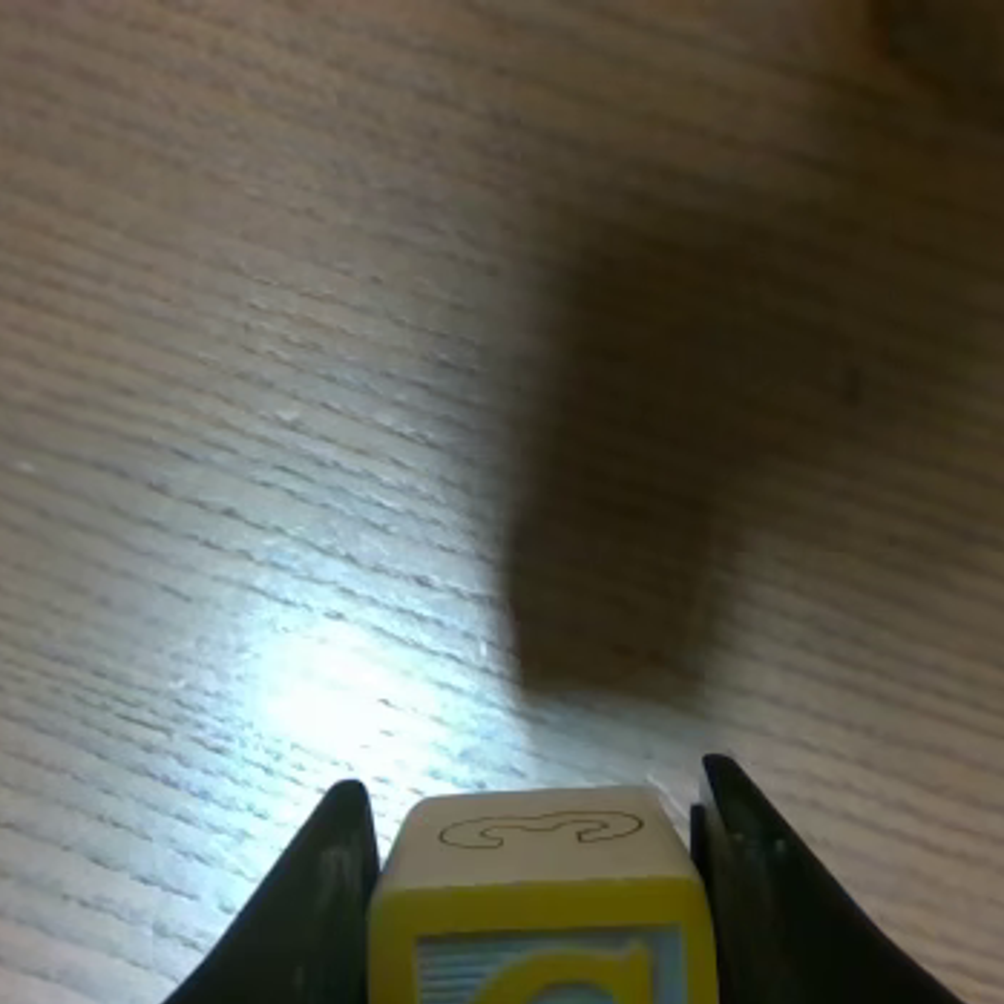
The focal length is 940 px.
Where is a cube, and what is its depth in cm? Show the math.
Location: (536, 910)
Endpoints: (369, 911), (706, 911)
Span in pixels = 706 − 369 = 337 px
Physical span ≈ 2.8 cm
Depth = focal length × physical span / span in pixels = 940 × 2.8 / 337 = 7.8 cm
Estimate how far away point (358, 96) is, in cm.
12.2
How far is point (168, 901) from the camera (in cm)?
14.8
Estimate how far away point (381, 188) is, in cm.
12.5
